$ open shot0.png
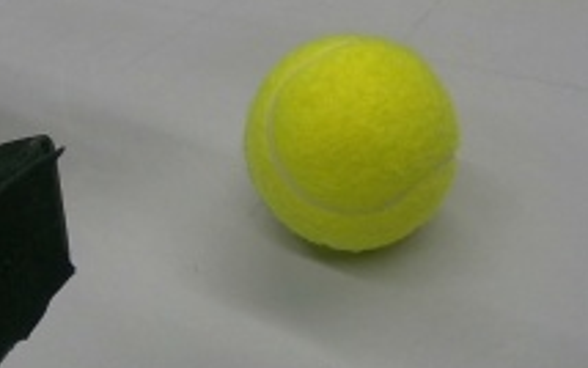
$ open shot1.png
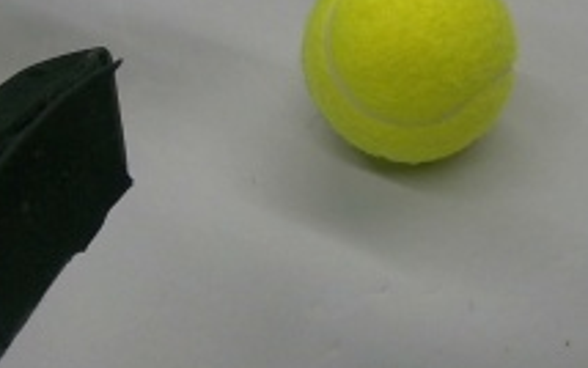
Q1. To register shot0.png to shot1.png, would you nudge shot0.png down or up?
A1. up

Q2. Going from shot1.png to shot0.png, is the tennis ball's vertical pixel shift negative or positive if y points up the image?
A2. negative

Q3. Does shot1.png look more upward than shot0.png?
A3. no

